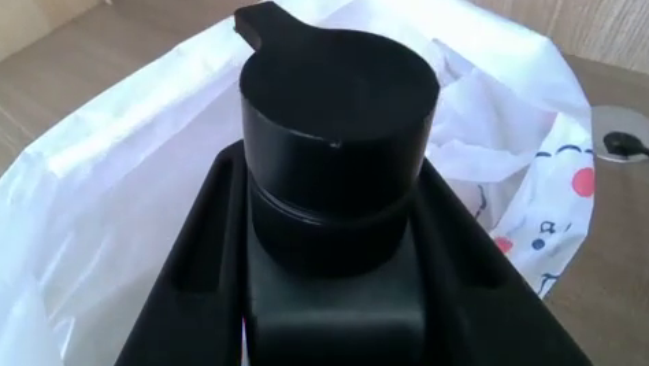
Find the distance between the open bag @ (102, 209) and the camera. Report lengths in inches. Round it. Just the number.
10

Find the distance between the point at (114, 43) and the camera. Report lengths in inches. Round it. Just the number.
19

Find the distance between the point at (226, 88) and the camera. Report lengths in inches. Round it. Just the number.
10

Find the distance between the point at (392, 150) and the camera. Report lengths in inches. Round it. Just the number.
3

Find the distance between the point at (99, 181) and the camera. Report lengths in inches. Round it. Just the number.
9

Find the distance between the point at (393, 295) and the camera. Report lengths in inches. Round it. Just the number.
3

